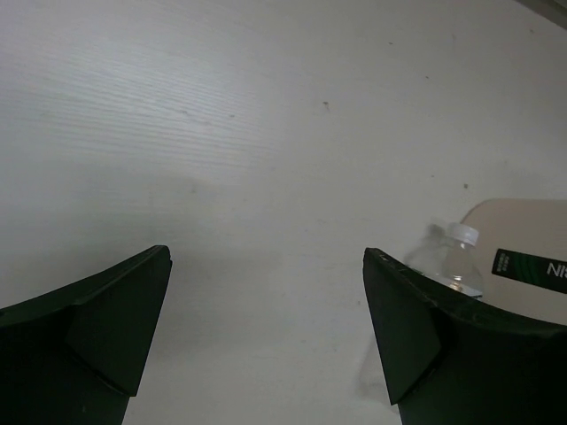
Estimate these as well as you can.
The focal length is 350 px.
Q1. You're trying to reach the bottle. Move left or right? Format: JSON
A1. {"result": "right"}

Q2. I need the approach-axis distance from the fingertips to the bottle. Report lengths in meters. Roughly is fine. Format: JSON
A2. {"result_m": 0.10}

